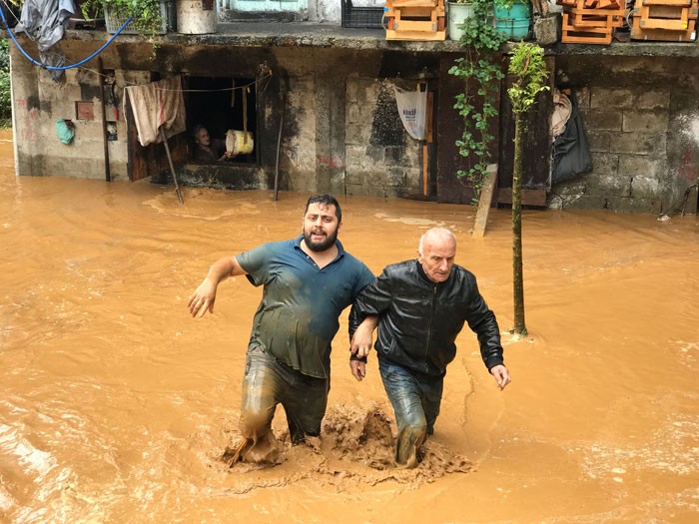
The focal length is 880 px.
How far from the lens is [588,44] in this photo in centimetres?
1130

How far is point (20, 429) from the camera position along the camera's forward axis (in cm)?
678

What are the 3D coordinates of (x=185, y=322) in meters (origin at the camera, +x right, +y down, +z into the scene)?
(-1.71, 0.63, 9.15)

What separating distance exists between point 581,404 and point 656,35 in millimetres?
6028

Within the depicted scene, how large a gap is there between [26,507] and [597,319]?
5821 millimetres

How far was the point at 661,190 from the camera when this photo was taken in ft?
41.8

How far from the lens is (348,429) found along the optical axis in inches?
251

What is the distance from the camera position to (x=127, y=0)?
12.6m

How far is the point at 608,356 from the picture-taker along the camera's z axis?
8.16 m

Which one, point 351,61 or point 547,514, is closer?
point 547,514

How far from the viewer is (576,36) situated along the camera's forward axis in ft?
37.3

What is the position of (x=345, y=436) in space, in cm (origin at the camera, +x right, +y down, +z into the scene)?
(-3, 125, 627)

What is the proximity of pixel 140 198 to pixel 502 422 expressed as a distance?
29.4ft

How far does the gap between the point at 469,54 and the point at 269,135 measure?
12.7ft

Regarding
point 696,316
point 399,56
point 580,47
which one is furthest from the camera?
point 399,56

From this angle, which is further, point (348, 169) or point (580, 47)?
point (348, 169)

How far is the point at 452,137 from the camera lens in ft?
43.5

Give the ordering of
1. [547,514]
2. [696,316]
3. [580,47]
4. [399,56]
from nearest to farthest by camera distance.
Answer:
[547,514]
[696,316]
[580,47]
[399,56]

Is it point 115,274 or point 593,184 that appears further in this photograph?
point 593,184

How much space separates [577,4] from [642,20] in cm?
83

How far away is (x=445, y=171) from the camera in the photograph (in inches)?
530

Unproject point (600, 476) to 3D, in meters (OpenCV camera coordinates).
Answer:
(1.70, 1.45, 5.95)

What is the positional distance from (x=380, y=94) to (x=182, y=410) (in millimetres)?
7849
